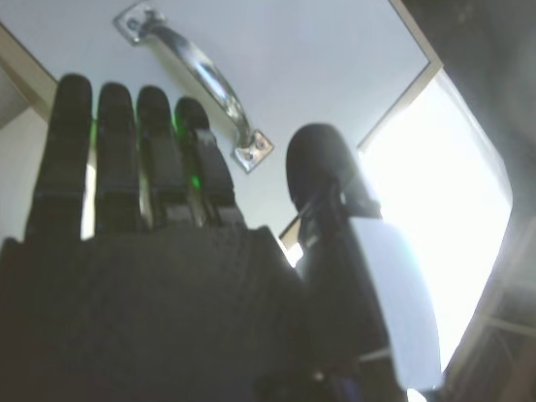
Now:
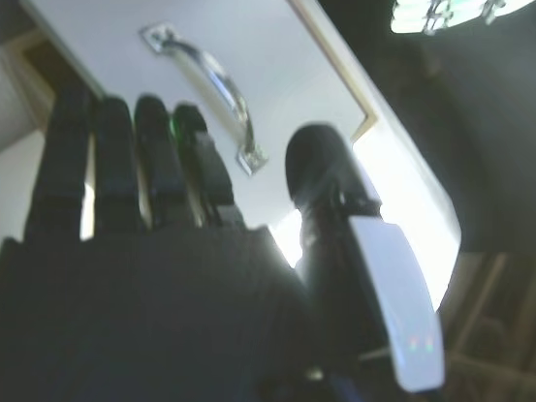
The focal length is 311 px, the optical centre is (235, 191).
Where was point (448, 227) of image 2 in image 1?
[500, 189]
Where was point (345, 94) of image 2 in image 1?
[403, 34]
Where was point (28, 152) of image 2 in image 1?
[22, 134]
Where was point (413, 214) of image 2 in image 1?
[462, 179]
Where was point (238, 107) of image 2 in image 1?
moved
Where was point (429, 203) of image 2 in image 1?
[480, 166]
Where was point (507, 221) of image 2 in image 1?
out of view
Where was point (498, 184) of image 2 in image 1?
out of view
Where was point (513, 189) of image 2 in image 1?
out of view
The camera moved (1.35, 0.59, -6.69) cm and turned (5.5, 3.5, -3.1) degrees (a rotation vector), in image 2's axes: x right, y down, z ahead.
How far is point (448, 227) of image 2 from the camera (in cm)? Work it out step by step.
Match in image 1: (500, 189)
Lens distortion: too large to triangulate
Depth ≈ 77.3 cm
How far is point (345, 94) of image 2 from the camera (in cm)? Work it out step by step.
Match in image 1: (403, 34)
Lens distortion: too large to triangulate
Depth ≈ 36.7 cm
